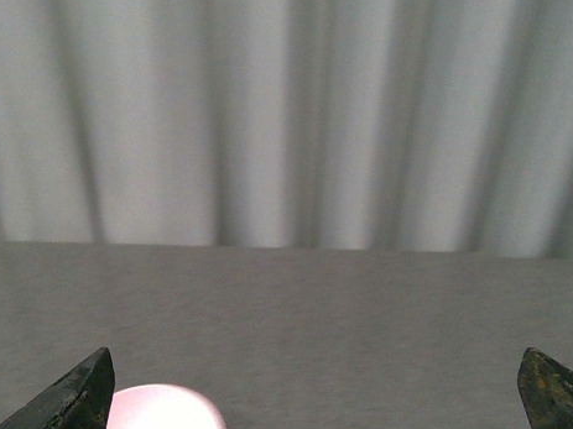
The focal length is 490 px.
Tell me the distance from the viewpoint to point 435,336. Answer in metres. 0.544 m
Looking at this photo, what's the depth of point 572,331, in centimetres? 56.8 cm
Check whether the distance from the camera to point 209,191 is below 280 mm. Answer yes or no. no
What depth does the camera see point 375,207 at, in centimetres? 71.2 cm
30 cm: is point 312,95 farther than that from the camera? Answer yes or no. yes
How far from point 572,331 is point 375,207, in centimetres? 28.8 cm
